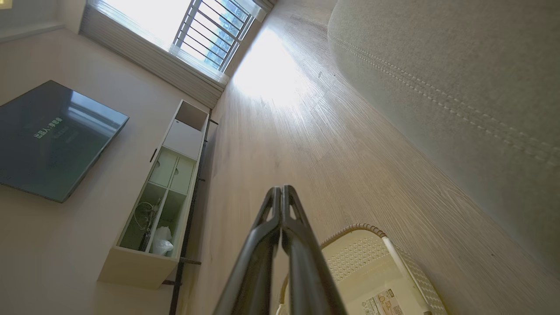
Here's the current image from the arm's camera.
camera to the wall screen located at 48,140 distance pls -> Looking through the camera, the wall screen located at 48,140 is about 1.48 meters away.
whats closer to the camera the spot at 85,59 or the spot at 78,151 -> Checking the spot at 85,59 against the spot at 78,151, the one with less depth is the spot at 78,151.
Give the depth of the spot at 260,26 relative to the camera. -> The distance between the lens and the spot at 260,26 is 3.08 meters.
